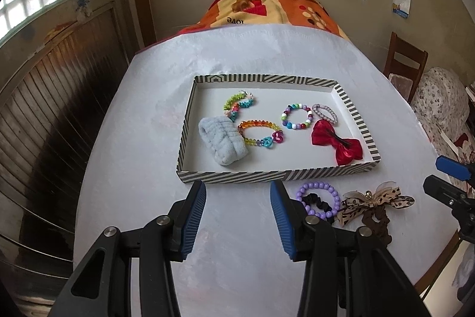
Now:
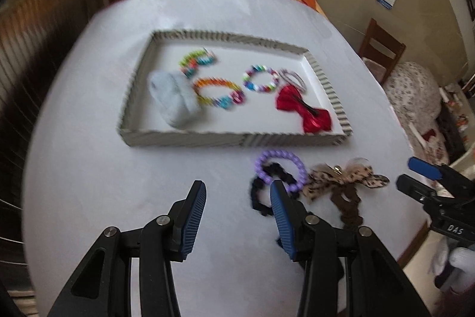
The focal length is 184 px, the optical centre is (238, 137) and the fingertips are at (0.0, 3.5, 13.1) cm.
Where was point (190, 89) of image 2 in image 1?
[235, 132]
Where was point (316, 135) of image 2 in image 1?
[348, 165]
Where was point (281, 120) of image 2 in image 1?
[317, 154]
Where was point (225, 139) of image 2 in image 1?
[269, 175]
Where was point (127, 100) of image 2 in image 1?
[180, 143]
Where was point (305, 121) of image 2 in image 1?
[338, 153]
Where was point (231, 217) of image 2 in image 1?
[275, 241]
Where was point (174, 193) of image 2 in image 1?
[227, 223]
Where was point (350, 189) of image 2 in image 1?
[380, 211]
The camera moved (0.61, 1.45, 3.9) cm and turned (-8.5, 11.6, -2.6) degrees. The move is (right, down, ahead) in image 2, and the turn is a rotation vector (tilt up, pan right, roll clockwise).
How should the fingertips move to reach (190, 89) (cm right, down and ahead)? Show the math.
Match in image 1: (235, 132)
Lens distortion: too large to triangulate
Depth by eye ≈ 22.9 cm
Right of the camera ≈ -6.3 cm
Down from the camera ≈ -6.3 cm
Offset = (right, down, depth) − fingertips = (-6.3, -6.3, 22.9) − (0.0, 3.5, 13.1) = (-6.3, -9.8, 9.8) cm
Between the fingers? no
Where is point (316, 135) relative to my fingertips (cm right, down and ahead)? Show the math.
Match in image 1: (348, 165)
Lens distortion: too large to triangulate
Depth by eye ≈ 23.6 cm
Right of the camera ≈ 10.6 cm
Down from the camera ≈ -0.3 cm
Offset = (right, down, depth) − fingertips = (10.6, -0.3, 23.6) − (0.0, 3.5, 13.1) = (10.6, -3.8, 10.5) cm
Between the fingers? no
